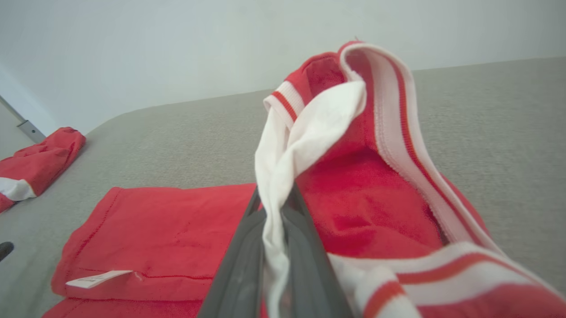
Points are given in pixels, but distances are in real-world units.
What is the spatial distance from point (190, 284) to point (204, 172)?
0.418ft

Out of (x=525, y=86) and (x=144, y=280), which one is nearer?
(x=144, y=280)

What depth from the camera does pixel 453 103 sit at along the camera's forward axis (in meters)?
0.235

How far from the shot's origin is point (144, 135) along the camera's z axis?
382 mm

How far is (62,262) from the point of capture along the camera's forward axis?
0.602 ft

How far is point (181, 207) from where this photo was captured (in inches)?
7.93

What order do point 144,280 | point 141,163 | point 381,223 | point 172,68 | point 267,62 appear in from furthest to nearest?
point 172,68
point 267,62
point 141,163
point 144,280
point 381,223

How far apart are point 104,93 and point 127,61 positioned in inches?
7.25

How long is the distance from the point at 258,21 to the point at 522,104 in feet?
1.564

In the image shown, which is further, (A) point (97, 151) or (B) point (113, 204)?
(A) point (97, 151)

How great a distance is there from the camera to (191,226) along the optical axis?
0.614 ft

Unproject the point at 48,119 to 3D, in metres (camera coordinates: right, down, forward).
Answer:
(-0.965, -0.164, 0.887)

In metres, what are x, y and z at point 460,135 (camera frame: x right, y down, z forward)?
(0.160, -0.021, 0.195)

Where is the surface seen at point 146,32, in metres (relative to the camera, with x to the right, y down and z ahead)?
(-0.347, -0.322, 0.577)

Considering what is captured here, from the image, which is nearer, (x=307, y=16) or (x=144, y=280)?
(x=144, y=280)

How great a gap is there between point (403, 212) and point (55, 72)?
1076 mm

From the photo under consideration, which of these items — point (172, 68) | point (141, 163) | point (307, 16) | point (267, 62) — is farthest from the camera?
point (172, 68)

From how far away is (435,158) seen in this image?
0.597 feet

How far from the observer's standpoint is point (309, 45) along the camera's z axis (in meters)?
0.500

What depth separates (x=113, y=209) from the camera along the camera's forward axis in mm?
223

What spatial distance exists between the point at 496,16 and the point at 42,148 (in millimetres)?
838

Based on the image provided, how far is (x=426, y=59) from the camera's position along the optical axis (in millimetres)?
453

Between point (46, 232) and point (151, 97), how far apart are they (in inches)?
20.83
